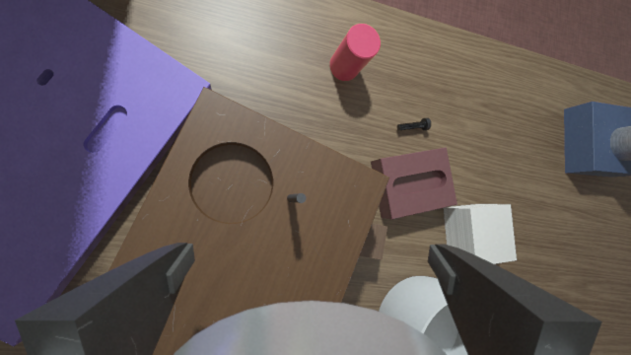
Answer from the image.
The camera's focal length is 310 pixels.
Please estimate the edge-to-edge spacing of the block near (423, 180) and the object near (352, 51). About 73 mm
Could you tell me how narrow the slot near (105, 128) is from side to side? About 11 mm
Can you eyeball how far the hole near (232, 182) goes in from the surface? About 10 mm
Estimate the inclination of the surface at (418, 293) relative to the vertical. About 2°
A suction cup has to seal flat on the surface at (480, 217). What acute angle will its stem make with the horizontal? About 90°
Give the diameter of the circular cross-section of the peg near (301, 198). About 5 mm
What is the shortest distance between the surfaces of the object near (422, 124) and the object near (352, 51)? About 56 mm
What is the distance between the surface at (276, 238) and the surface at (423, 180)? About 152 mm
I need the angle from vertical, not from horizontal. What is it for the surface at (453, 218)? About 0°
